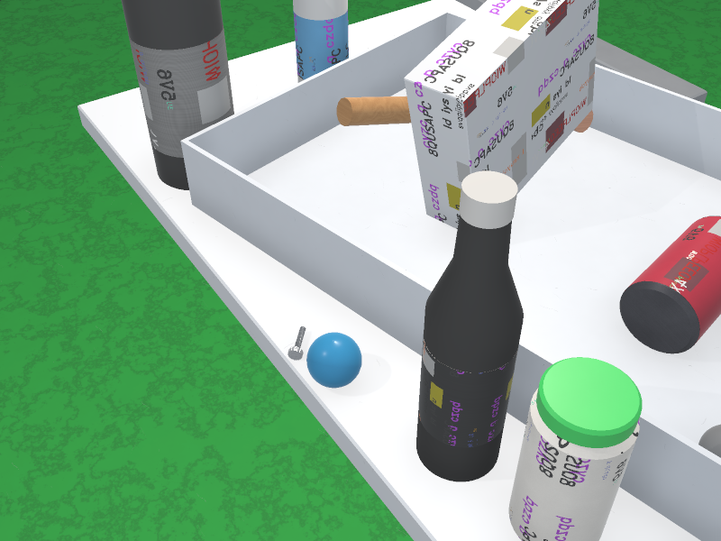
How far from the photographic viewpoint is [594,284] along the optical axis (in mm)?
707

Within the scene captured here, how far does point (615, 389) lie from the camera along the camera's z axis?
0.449 metres

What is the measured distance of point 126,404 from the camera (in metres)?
1.765

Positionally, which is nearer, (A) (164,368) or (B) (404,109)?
(B) (404,109)

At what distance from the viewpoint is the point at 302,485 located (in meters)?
1.607

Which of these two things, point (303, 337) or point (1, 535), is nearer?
point (303, 337)

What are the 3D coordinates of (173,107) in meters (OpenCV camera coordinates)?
(-0.177, -0.154, 0.758)

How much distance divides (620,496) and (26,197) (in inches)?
85.28

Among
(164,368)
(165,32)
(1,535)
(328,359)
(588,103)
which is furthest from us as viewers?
(164,368)

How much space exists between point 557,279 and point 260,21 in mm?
2786

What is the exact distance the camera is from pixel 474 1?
7.008ft

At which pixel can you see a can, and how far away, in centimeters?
(678, 291), 60.4 centimeters

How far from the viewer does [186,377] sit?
182.3cm

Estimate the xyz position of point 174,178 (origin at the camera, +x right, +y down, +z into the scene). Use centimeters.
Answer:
(-19.0, -9.4, 81.6)

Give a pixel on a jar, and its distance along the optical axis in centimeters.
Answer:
(574, 451), 44.0 centimeters

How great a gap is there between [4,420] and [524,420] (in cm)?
146.3

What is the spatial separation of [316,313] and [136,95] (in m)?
0.445

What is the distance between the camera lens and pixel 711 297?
0.616 metres

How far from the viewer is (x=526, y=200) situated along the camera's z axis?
0.801m
